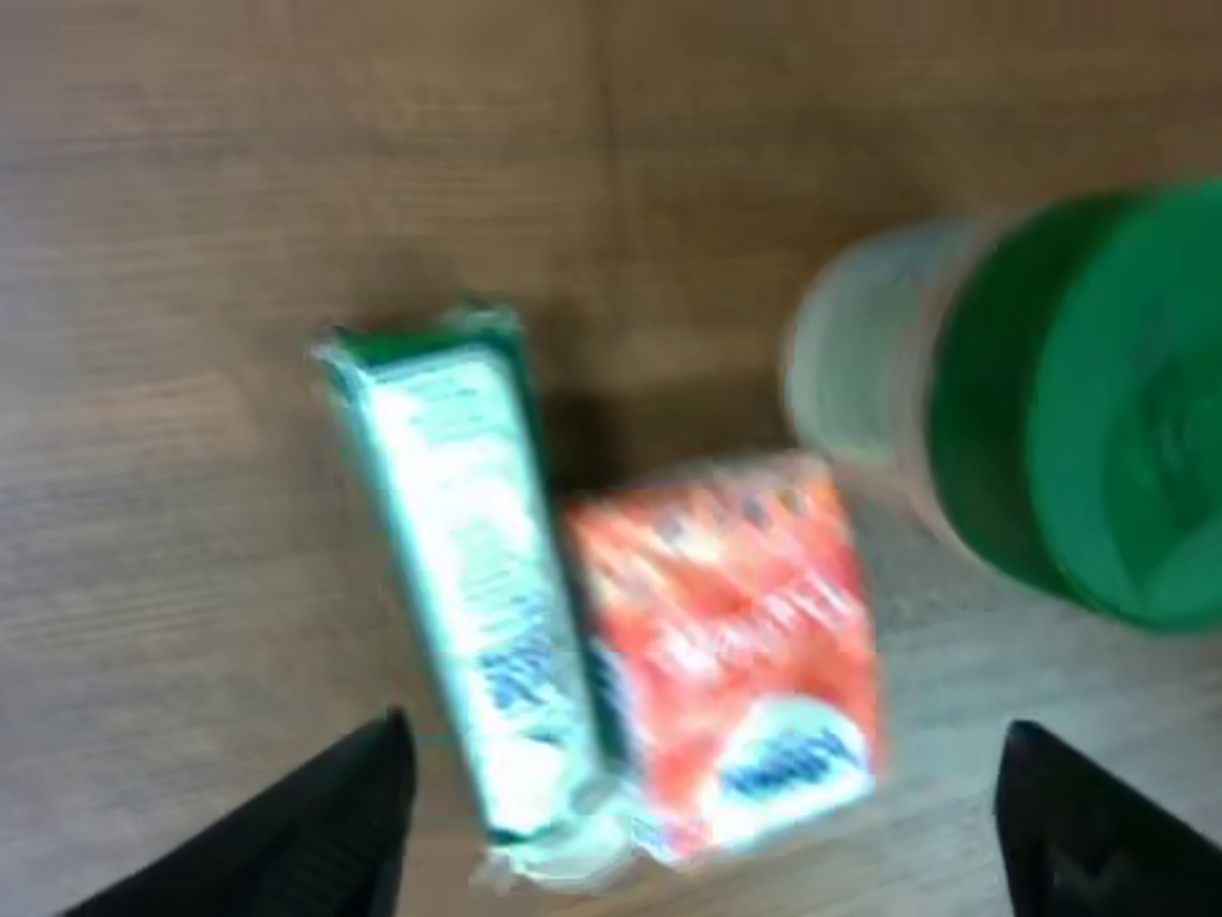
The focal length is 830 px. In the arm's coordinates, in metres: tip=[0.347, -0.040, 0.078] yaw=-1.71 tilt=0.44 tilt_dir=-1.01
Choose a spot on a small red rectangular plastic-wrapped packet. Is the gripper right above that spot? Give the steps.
Small red rectangular plastic-wrapped packet: at (726, 648)
Spot straight below the gripper: (604, 613)
Gap right in the picture ≈ 0.024 m
Gap up in the picture ≈ -0.010 m
Picture right, in the arm's axes = (cos(yaw), sin(yaw)) = (cos(-1.71), sin(-1.71)) = (-0.139, -0.990)
Picture up, in the arm's axes = (-sin(yaw), cos(yaw)) = (0.990, -0.139)
Move = gap right × picture right + gap up × picture up = 0.024 × (-0.139, -0.990) + (-0.010) × (0.990, -0.139) = (-0.013, -0.022) m
Goal = tip + move = (0.347, -0.040) + (-0.013, -0.022) = (0.334, -0.062) m
Length of the move = √((-0.013)² + (-0.022)²) = 0.026 m
Lined up (within 0.02 m)? 0.026 ≥ 0.02, so no
